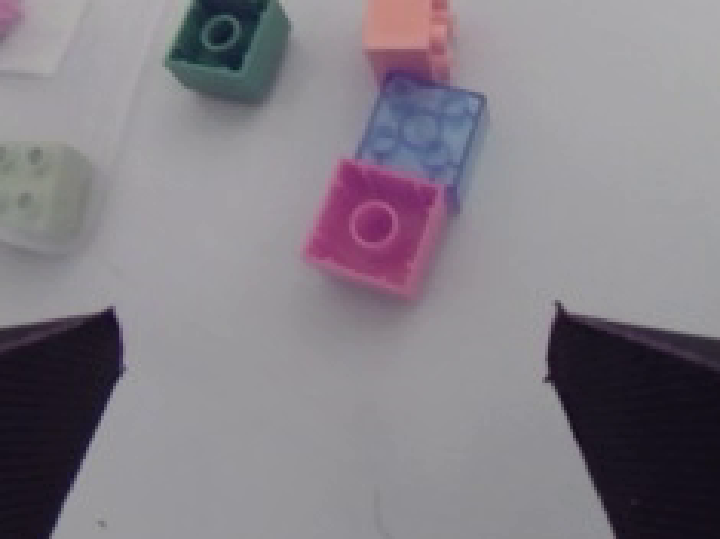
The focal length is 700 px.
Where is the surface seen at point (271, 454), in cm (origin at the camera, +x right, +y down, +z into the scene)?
(-2.6, 5.6, 20.3)

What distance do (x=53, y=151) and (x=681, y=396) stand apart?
0.707ft

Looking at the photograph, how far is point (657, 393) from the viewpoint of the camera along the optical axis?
0.079m

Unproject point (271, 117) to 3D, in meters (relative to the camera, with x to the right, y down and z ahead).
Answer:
(-0.030, -0.051, 0.228)

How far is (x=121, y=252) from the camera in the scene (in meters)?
0.229

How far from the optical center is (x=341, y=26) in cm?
23.1

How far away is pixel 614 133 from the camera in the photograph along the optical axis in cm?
20.2

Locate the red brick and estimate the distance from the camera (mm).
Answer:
[378, 225], 196 mm

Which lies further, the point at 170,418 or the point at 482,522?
the point at 170,418

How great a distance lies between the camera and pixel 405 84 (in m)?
0.200

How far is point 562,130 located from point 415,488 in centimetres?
11.6

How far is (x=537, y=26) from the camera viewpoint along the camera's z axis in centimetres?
21.5

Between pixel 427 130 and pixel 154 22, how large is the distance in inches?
4.94

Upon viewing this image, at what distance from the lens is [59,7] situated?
0.263 metres

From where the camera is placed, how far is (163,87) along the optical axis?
241 millimetres

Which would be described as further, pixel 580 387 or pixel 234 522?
pixel 234 522

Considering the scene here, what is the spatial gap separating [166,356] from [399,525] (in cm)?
9.0
